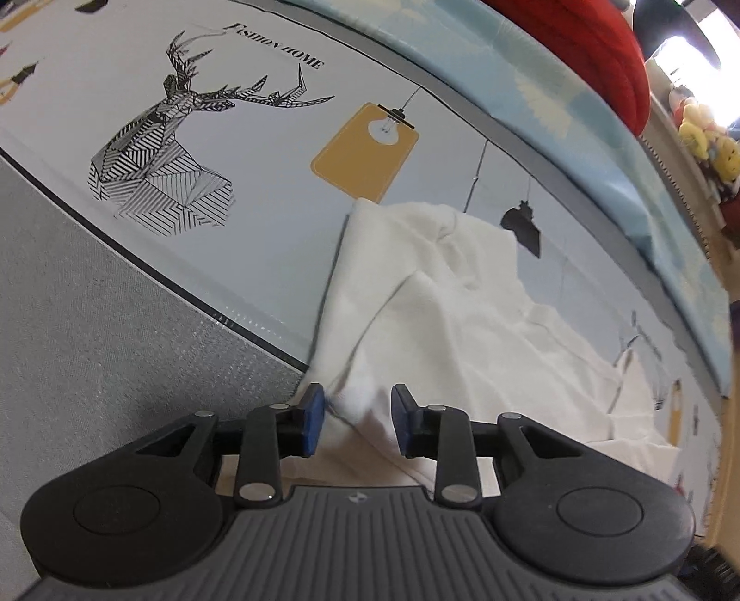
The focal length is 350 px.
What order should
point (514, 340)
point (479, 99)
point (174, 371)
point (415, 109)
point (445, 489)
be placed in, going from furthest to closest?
point (479, 99) → point (415, 109) → point (514, 340) → point (174, 371) → point (445, 489)

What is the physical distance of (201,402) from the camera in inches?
6.78

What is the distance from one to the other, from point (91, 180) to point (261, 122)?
140 millimetres

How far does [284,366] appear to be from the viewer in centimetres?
19.6

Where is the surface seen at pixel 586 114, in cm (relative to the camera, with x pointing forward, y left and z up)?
(43.4, -39.4, 34.2)

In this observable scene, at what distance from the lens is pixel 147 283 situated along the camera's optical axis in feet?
0.582

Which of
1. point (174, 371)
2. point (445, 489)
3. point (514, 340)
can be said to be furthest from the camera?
point (514, 340)

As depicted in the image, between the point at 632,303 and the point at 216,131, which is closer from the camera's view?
the point at 216,131

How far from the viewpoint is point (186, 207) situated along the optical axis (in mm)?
198

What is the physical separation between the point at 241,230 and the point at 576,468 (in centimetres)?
21.3

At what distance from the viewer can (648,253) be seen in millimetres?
425

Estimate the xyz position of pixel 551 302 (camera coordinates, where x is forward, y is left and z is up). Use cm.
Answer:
(30.3, -18.7, 0.8)

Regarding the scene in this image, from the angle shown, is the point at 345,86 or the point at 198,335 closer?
the point at 198,335

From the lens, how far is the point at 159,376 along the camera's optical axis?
0.167 m

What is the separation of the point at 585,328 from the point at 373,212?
26.7 cm

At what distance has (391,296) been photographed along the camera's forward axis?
20.3 centimetres

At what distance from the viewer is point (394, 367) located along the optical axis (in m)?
0.189

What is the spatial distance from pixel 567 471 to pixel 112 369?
210 millimetres

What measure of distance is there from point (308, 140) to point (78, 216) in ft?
0.602

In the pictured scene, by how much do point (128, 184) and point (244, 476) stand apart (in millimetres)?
219

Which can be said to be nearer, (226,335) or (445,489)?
(445,489)

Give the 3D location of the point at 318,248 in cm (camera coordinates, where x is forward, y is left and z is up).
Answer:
(22.5, 2.8, 4.1)

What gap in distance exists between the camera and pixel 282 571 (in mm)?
41
